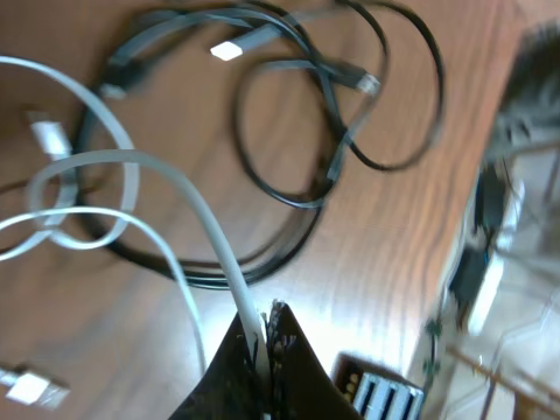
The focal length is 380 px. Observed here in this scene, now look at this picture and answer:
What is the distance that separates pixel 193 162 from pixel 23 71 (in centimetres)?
10.3

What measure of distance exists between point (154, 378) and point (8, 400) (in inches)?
3.01

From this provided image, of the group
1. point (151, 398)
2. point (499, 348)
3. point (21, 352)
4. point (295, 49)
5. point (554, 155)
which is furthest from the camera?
point (554, 155)

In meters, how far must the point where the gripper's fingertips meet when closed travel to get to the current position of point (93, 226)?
0.15

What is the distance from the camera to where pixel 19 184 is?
194mm

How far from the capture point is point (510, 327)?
159.9 centimetres

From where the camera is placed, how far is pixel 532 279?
1645 mm

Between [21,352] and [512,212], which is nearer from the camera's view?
[21,352]

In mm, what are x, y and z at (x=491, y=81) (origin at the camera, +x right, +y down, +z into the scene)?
(184, -113, 340)

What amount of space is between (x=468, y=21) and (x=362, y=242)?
212mm

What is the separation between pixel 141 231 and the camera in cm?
22.1

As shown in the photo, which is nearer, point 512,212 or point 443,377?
point 443,377

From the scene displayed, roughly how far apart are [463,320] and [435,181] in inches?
54.65

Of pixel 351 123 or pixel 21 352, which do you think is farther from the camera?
pixel 351 123

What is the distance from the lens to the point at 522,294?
5.320 feet

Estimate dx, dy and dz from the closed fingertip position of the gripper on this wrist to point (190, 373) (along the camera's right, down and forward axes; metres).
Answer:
(-0.050, 0.069, 0.140)

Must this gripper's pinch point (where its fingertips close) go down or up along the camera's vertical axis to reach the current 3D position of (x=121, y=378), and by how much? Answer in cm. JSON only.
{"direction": "down", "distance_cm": 6.5}

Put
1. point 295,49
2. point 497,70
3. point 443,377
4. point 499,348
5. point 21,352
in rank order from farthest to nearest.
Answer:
point 499,348, point 443,377, point 497,70, point 295,49, point 21,352

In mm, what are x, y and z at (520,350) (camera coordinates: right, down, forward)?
(999, 585, 1628)

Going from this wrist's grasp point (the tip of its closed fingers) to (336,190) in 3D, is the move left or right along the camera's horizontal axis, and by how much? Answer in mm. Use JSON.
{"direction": "right", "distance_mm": 46}

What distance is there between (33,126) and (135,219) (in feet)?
0.24

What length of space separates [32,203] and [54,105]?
55 millimetres

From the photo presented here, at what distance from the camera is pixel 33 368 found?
19.8cm

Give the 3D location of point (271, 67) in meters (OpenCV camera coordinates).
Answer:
(-0.006, -0.096, 0.253)

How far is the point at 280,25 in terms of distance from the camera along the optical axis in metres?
0.25

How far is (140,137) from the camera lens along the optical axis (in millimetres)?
220

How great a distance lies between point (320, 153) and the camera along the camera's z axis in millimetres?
270
